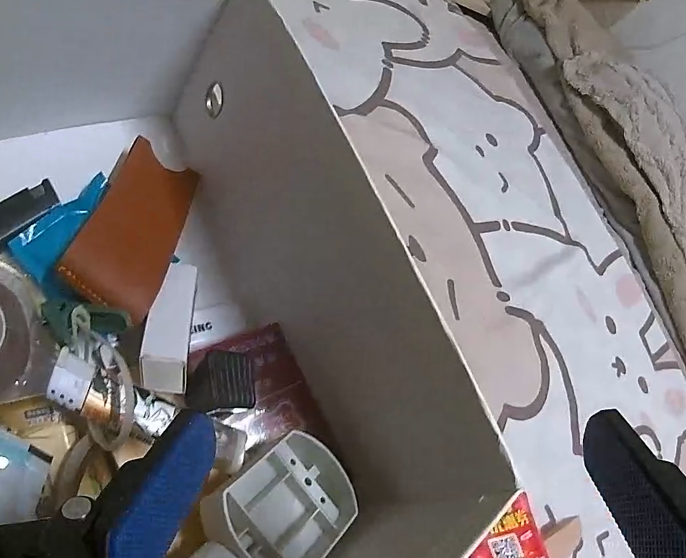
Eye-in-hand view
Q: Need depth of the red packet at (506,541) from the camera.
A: About 24.6 centimeters
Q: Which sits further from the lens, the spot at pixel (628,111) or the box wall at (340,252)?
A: The spot at pixel (628,111)
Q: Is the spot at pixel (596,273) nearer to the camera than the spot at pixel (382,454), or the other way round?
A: The spot at pixel (382,454)
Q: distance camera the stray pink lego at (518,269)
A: I don't see a stray pink lego.
